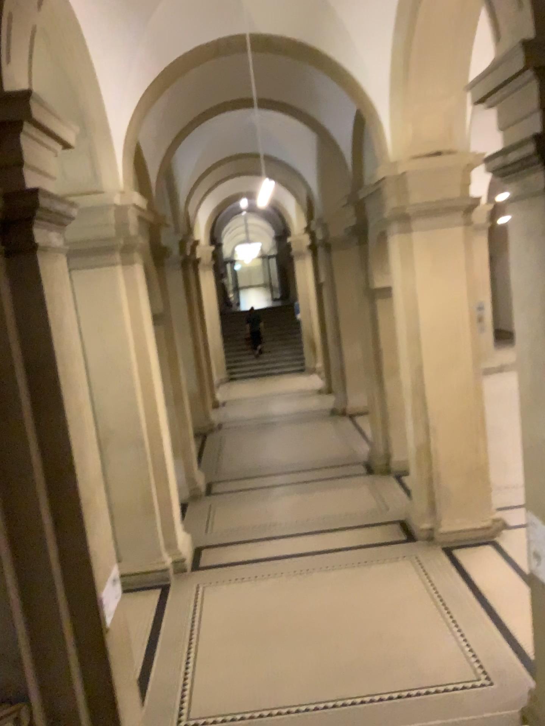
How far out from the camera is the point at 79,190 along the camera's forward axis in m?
4.16

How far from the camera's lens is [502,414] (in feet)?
14.6

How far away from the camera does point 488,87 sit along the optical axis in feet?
12.5

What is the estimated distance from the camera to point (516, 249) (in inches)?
152

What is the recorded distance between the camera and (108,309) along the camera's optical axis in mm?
4434

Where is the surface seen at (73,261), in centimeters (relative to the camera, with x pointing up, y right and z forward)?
(64, -129, 393)

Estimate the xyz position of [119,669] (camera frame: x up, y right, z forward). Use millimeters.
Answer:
(-1999, -999, 3951)

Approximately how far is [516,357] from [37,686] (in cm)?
353

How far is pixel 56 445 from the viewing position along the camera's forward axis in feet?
11.7

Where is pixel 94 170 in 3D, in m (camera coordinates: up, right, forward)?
(1.37, -1.29, 4.39)

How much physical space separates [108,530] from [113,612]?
514mm

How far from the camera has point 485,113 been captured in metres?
3.89

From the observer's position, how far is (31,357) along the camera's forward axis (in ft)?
11.3

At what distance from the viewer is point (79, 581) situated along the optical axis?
3.71 meters

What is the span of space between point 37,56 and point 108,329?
1.78 meters

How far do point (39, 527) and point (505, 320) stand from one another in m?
3.21
